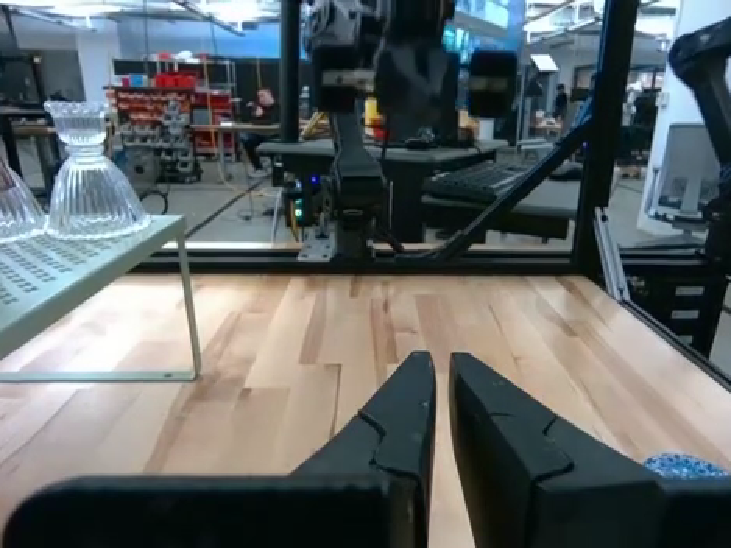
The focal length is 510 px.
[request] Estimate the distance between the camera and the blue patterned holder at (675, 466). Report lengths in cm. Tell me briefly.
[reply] About 29.1 centimeters.
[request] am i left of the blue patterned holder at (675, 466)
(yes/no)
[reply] yes
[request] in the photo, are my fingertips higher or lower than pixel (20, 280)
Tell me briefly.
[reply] In the photo, the fingertips appear lower than pixel (20, 280).
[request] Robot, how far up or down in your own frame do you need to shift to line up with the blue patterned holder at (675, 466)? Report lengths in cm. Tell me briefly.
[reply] That's 14.3 centimeters down, gripper frame.
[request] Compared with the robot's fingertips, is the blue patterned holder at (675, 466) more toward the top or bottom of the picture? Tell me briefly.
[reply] The blue patterned holder at (675, 466) is closer to the bottom edge than the robot's fingertips.
